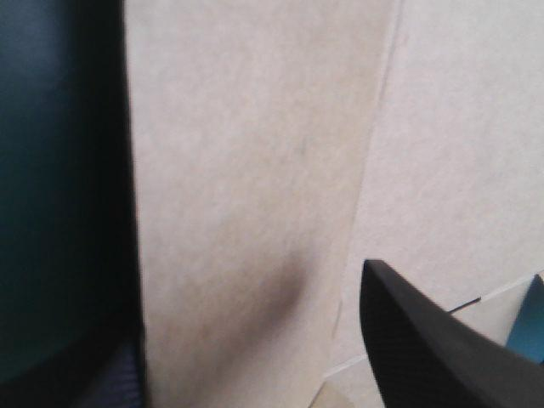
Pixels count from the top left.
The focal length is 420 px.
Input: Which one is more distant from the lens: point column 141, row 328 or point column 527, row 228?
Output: point column 527, row 228
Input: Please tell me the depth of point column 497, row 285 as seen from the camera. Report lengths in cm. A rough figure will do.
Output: 28
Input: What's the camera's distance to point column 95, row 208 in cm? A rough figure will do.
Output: 11
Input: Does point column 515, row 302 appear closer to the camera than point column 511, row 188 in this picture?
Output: no
